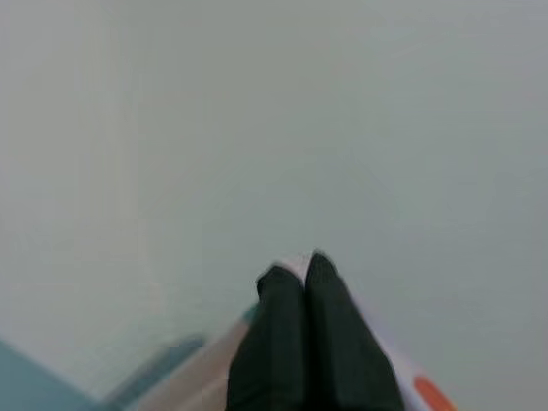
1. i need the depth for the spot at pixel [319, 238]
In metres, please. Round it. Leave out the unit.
0.66
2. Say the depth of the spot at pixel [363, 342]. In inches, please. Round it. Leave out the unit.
3
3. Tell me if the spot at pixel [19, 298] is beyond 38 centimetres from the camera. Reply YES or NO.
YES.
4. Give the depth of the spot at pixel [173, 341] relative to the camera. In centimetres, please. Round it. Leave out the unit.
82
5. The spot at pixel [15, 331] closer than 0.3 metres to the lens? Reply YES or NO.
NO.
